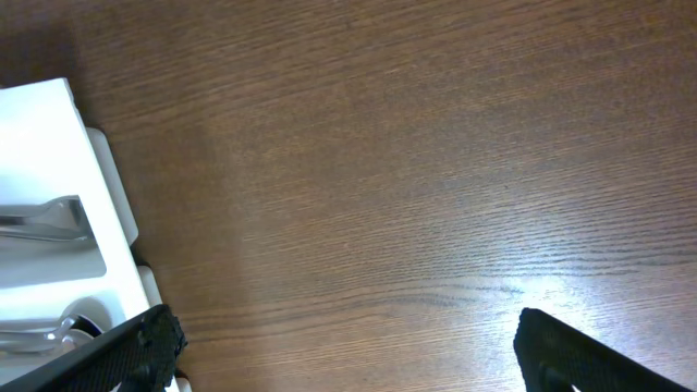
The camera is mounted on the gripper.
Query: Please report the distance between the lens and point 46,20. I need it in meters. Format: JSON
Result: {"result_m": 0.226}
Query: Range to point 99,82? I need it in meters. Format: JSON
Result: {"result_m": 0.234}
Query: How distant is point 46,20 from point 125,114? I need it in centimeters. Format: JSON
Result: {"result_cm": 7.4}
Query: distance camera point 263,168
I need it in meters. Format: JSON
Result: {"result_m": 0.242}
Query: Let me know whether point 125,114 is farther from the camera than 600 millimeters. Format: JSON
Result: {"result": false}
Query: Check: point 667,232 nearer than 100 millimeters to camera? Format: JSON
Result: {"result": false}
